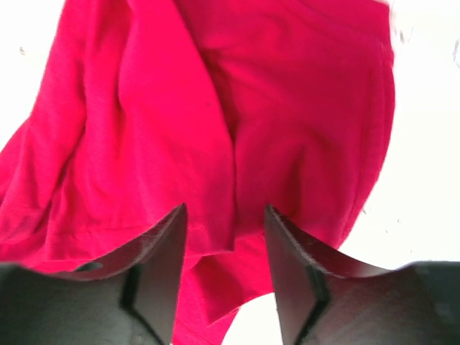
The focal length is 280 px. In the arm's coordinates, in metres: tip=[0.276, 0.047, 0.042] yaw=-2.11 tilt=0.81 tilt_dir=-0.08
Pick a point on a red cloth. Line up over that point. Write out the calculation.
Red cloth: at (227, 108)
Spot straight below the gripper: (233, 207)
Offset right in the image ~ -0.007 m
Offset up in the image ~ 0.055 m
Image right, in the arm's axes = (cos(yaw), sin(yaw)) = (cos(-2.11), sin(-2.11)) = (-0.513, -0.858)
Image up, in the arm's axes = (-sin(yaw), cos(yaw)) = (0.858, -0.513)
Move = offset right * image right + offset up * image up = -0.007 * (-0.513, -0.858) + 0.055 * (0.858, -0.513) = (0.051, -0.022) m
Goal = tip + move = (0.276, 0.047) + (0.051, -0.022) = (0.327, 0.025) m
Distance to move = sqrt(0.051**2 + (-0.022)**2) = 0.056 m
Lined up to begin with (within 0.02 m)? 0.056 >= 0.02, so no
